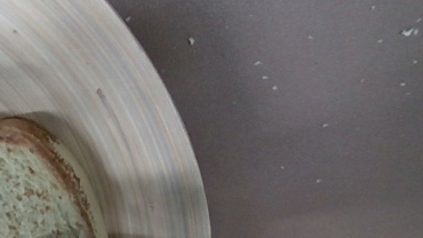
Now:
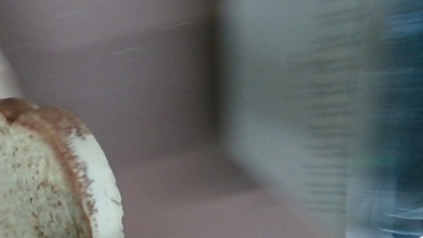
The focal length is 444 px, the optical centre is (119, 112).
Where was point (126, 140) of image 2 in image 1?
[421, 219]
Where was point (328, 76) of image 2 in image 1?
out of view
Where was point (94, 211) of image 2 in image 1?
moved
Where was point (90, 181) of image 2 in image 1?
moved
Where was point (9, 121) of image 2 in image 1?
moved
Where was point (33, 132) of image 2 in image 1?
moved
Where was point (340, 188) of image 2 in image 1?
out of view
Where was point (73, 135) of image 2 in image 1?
moved
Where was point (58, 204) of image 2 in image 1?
moved
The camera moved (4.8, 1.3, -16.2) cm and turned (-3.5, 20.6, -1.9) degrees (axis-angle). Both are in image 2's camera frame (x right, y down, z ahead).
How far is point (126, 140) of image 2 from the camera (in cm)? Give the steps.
Same point in image 1: (421, 219)
Lens distortion: small
Corrected for the turn = (421, 219) rotated by (3.5, -20.6, 1.9) degrees = (222, 183)
Parallax in x = 222 - 126 = 96 px
Pixels from centre = 222 - 119 = 103 px
Depth = (focal length · move right - pixels from centre · move ahead) / parallax = (444 · 4.8 - 103 · (-16.2)) / 96 = (2131.2 - (-1668.6)) / 96 = 3799.8 / 96 = 39.6 cm
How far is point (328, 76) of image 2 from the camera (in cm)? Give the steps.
Same point in image 1: out of view, so can't triangulate
Depth by eye ≈ 24.1 cm
